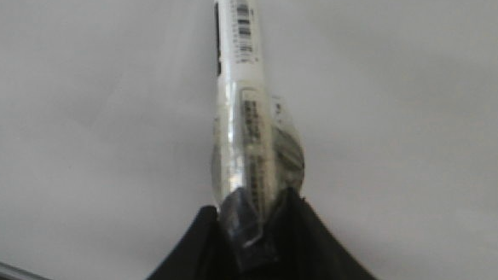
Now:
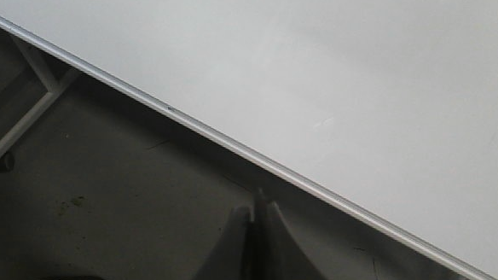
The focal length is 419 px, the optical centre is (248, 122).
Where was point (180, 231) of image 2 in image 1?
out of view
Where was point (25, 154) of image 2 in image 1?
out of view
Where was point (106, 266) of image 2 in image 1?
out of view
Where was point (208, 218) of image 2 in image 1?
hidden
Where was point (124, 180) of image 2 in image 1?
hidden
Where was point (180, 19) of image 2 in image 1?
out of view
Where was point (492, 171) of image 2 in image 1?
out of view
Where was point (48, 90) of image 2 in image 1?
out of view
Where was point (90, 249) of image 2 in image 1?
out of view
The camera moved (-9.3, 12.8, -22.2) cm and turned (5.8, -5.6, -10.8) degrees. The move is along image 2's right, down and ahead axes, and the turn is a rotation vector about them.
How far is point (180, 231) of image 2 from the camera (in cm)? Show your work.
In image 1: out of view, so can't triangulate
Estimated depth ≈ 118.5 cm
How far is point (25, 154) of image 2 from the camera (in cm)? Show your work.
In image 1: out of view, so can't triangulate
Estimated depth ≈ 127.3 cm
